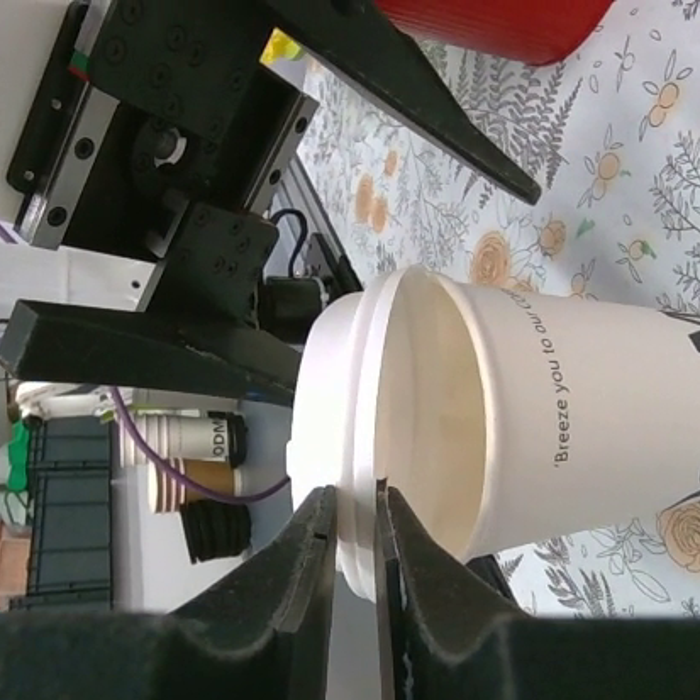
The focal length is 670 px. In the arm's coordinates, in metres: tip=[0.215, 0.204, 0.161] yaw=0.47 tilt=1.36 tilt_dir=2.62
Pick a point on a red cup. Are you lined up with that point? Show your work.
Red cup: at (536, 33)
Going straight down, the gripper lands at: (490, 497)
Offset right in the image ≈ -0.092 m, ignoring height (the point only appears right of the landing spot because of the viewpoint)
Offset up in the image ≈ 0.203 m
Image right, in the arm's axes = (cos(yaw), sin(yaw)) = (cos(0.47), sin(0.47)) = (0.892, 0.453)
Image up, in the arm's axes = (-sin(yaw), cos(yaw)) = (-0.453, 0.892)
Move = offset right * image right + offset up * image up = -0.092 * (0.892, 0.453) + 0.203 * (-0.453, 0.892) = (-0.174, 0.139) m
New position = tip + move = (0.215, 0.204) + (-0.174, 0.139) = (0.041, 0.343) m
Distance to move = sqrt((-0.174)^2 + 0.139^2) = 0.223 m
Lined up (within 0.02 m)? 0.223 >= 0.02, so no
